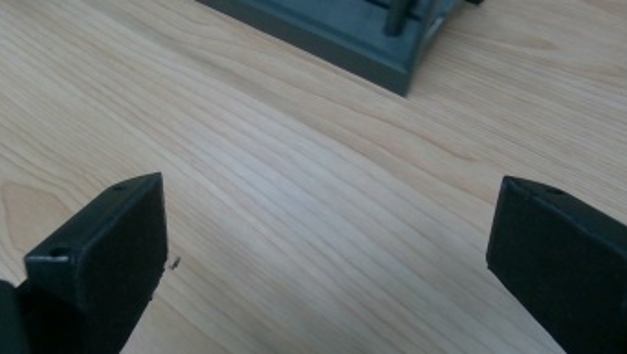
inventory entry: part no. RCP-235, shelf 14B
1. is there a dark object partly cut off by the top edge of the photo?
yes
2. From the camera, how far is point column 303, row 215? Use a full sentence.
The range from the camera to point column 303, row 215 is 15.3 centimeters.
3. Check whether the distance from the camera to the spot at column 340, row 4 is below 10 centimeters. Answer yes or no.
No.
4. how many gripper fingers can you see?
two
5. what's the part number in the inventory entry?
RCP-235
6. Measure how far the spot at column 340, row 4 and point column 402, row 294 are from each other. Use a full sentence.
Between the spot at column 340, row 4 and point column 402, row 294, the distance is 14.3 centimeters.
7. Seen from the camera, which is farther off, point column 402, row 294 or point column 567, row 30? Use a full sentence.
Out of point column 402, row 294 and point column 567, row 30, the one further from the camera is point column 567, row 30.
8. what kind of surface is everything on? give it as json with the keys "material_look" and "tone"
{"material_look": "wood grain", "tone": "light"}
